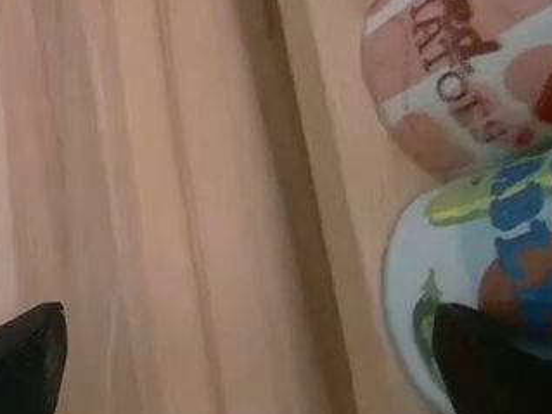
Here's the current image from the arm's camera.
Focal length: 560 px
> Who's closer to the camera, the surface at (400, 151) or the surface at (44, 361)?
the surface at (44, 361)
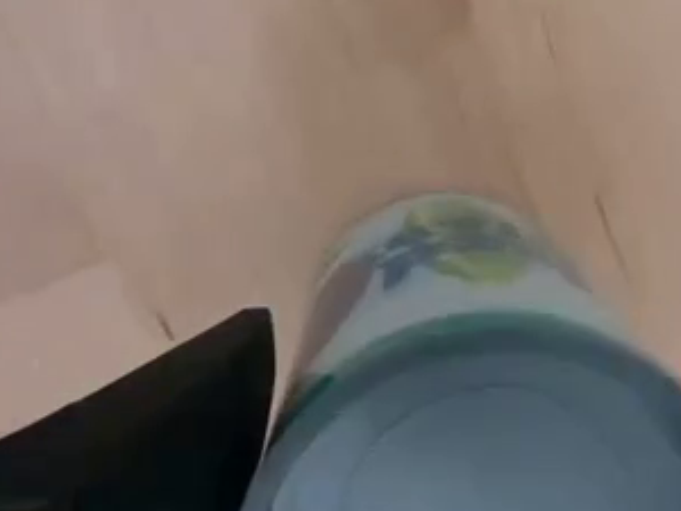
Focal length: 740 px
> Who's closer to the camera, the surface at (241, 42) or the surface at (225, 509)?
the surface at (225, 509)
